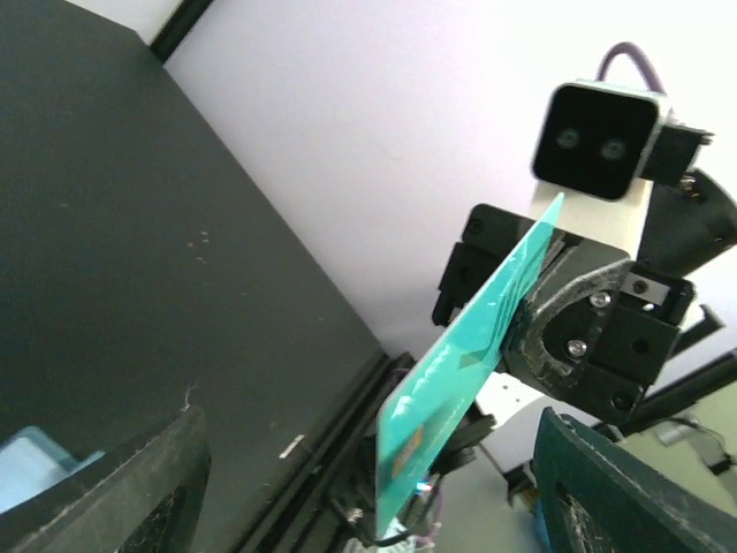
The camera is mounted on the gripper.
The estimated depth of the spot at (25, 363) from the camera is 31 cm.
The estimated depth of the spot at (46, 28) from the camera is 58 cm.
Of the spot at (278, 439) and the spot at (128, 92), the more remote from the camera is the spot at (128, 92).
